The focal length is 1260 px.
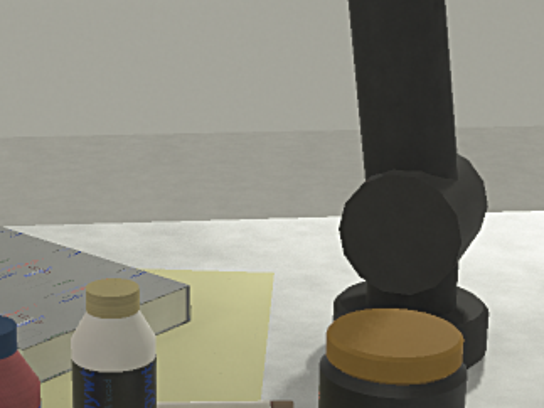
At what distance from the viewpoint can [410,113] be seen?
80.6cm

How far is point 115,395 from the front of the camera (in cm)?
69.1

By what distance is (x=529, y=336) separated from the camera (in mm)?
907

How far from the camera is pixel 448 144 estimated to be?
32.38 inches

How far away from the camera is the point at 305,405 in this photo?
0.789 meters
